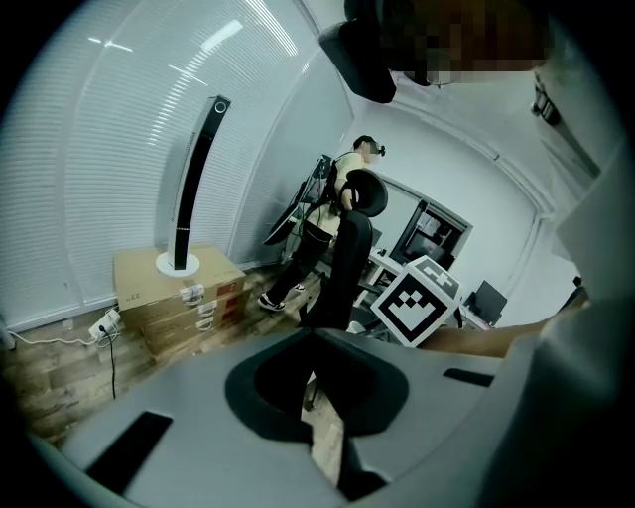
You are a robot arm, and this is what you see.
**Question:** Which has the lower depth value, the surface at 389,196 or the surface at 222,144?
**Answer:** Closer: the surface at 222,144

**Question:** Which is farther away in this picture, the surface at 332,149 or the surface at 306,307?
**Answer:** My answer is the surface at 332,149.

**Question:** How far is the surface at 222,144 away from the surface at 306,307? Round it.
**Answer:** I'd say 1.1 metres.

